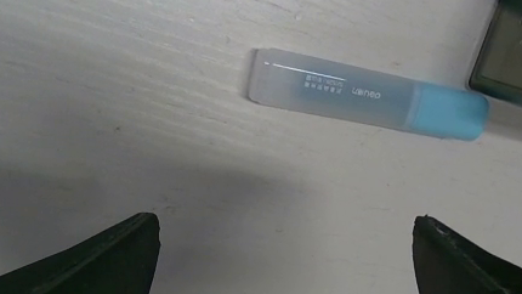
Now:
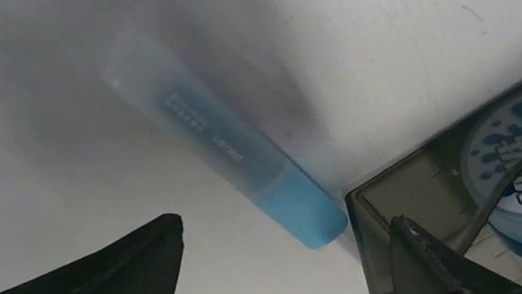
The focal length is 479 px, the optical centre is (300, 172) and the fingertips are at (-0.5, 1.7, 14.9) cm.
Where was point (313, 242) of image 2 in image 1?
[471, 131]
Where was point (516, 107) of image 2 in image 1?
out of view
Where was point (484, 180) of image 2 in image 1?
out of view
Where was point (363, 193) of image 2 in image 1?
[480, 73]
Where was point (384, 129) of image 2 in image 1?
[459, 9]
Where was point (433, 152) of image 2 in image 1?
[509, 1]
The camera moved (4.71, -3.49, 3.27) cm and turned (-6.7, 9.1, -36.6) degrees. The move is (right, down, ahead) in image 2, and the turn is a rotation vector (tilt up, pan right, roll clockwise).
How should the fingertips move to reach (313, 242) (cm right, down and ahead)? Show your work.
Match in image 1: (471, 131)
Lens distortion: small
Corrected for the turn = (471, 131) rotated by (6.7, -9.1, 36.6) degrees = (402, 164)
Shift in x = 402 − 313 = 89 px
Pixels from centre = 402 − 300 = 102 px
Depth = (focal length × move right − pixels from centre × move ahead) ÷ shift = (479 × 4.71 − 102 × 3.27) ÷ 89 = (2256.09 − 333.54) ÷ 89 = 1922.55 ÷ 89 = 21.6 cm
Right of the camera = (x − centre x) × depth ÷ focal length = (313 − 300) × 21.6 ÷ 479 = 0.6 cm
Down from the camera = (y − centre y) × depth ÷ focal length = (242 − 172) × 21.6 ÷ 479 = 3.2 cm
From the fingertips = (right, down, depth) − fingertips = (0.6, 3.2, 21.6) − (-0.5, 1.7, 14.9) = (1.1, 1.5, 6.7) cm
Between the fingers? no
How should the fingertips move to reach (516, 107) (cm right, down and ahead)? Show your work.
Match in image 1: out of view, so can't triangulate
Depth by eye ≈ 18.8 cm
Right of the camera = (x − centre x) × depth ÷ focal length = (516 − 300) × 18.8 ÷ 479 = 8.5 cm
Down from the camera = (y − centre y) × depth ÷ focal length = (107 − 172) × 18.8 ÷ 479 = -2.6 cm
From the fingertips = (right, down, depth) − fingertips = (8.5, -2.6, 18.8) − (-0.5, 1.7, 14.9) = (9.0, -4.3, 3.9) cm
Between the fingers? no
